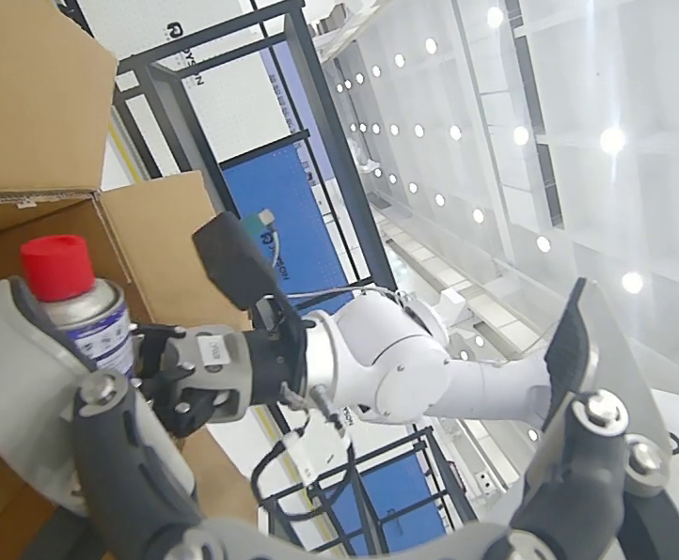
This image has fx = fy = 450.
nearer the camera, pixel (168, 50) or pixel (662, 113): pixel (168, 50)
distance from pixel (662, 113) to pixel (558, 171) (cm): 161
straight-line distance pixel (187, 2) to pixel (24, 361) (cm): 312
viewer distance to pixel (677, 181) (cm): 460
